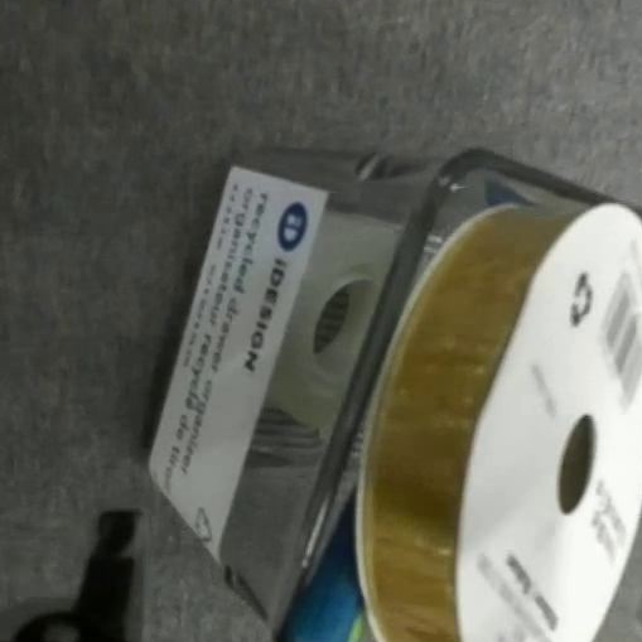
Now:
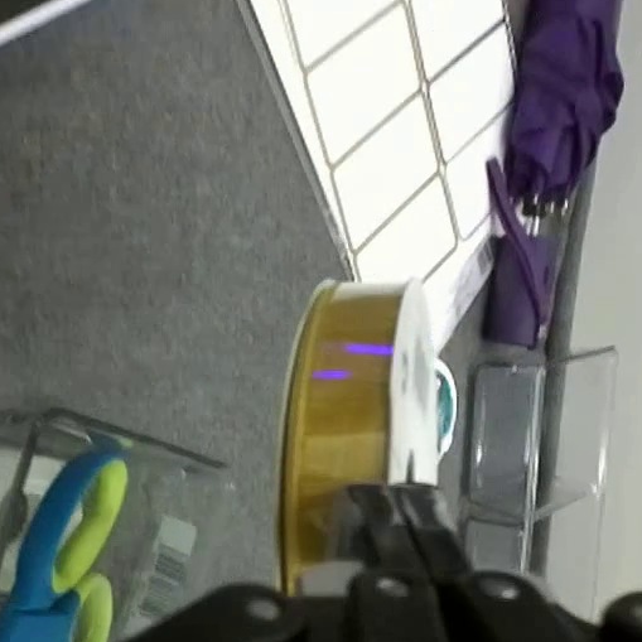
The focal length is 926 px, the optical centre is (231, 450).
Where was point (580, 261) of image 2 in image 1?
out of view
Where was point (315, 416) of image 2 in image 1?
moved
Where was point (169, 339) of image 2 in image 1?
[627, 74]
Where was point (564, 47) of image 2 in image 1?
out of view
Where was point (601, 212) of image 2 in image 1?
out of view
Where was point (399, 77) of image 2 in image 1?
out of view
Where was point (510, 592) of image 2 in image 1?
on the gripper
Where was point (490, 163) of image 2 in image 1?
out of view
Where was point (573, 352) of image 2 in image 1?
out of view
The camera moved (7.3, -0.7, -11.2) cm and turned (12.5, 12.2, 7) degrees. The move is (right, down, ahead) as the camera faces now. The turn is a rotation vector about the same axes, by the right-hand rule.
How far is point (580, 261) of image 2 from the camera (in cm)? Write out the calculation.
Same point in image 1: out of view, so can't triangulate
Estimated depth ≈ 74.7 cm
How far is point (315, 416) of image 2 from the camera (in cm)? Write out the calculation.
Same point in image 1: it moved, so can't triangulate
Estimated depth ≈ 16.5 cm
